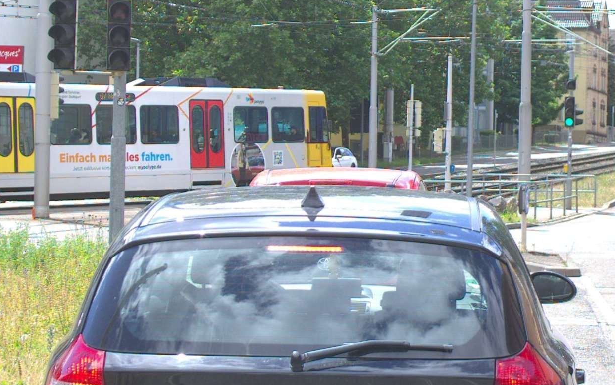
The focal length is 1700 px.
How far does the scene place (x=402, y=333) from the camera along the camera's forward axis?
4.99m

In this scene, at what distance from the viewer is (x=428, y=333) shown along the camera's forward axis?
4992mm

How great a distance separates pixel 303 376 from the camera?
4.34 meters

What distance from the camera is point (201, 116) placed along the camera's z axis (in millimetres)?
50545

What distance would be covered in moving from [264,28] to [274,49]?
1.51 metres

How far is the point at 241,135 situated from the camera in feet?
170

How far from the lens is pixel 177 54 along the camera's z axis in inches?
3010

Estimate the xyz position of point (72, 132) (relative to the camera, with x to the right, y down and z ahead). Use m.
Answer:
(-6.46, -1.64, 46.84)

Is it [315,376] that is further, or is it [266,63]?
[266,63]

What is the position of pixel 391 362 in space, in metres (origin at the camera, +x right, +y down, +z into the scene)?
(0.22, 0.43, 4.38)

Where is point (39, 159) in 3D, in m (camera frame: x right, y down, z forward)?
(-7.24, -0.89, 45.97)

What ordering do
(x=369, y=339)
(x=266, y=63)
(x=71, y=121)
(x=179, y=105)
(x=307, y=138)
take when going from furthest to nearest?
(x=266, y=63) → (x=307, y=138) → (x=179, y=105) → (x=71, y=121) → (x=369, y=339)

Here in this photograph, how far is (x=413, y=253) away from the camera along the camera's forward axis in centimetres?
457

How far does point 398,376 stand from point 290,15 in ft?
220

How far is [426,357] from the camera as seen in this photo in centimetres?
456

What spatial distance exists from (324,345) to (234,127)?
4707 centimetres

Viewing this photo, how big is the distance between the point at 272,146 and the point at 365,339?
4786 cm

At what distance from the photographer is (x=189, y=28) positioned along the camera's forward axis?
7820 cm

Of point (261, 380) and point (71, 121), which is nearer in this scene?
point (261, 380)

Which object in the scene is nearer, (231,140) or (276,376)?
(276,376)

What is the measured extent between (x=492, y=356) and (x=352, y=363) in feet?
1.23

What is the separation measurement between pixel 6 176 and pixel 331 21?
30.5 meters

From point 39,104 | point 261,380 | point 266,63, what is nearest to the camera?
point 261,380
